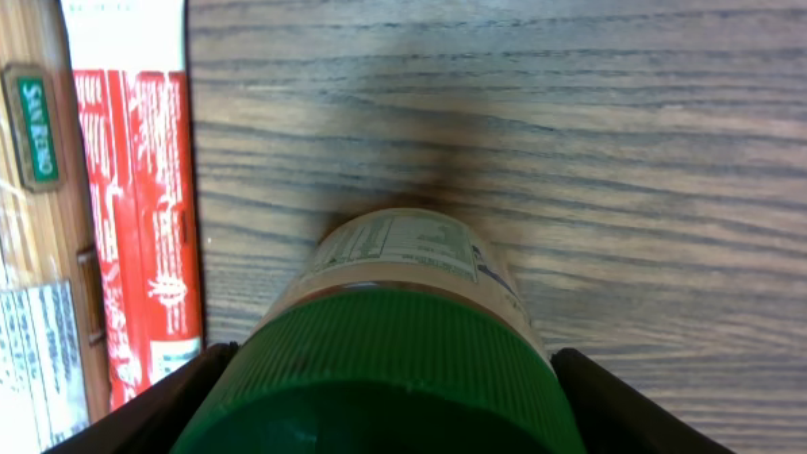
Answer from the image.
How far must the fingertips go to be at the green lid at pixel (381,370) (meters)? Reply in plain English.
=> The green lid at pixel (381,370) sits 0.034 m from the gripper's fingertips.
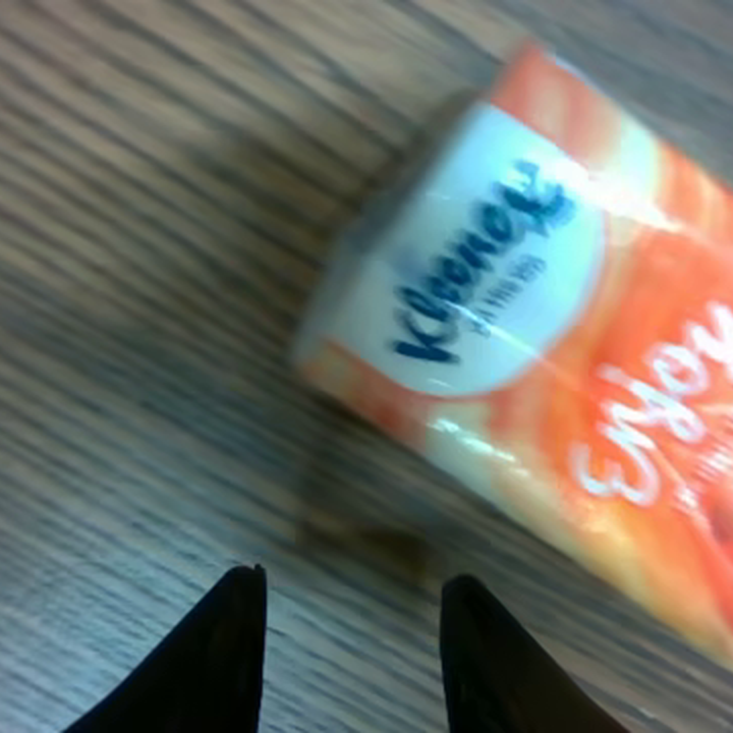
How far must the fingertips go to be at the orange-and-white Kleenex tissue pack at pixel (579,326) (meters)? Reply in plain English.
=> The orange-and-white Kleenex tissue pack at pixel (579,326) sits 0.050 m from the gripper's fingertips.
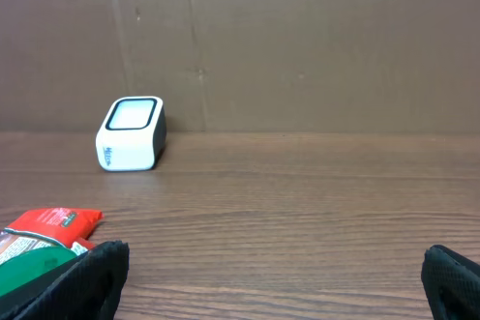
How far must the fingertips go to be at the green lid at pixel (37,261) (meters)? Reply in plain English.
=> The green lid at pixel (37,261) sits 0.224 m from the gripper's fingertips.
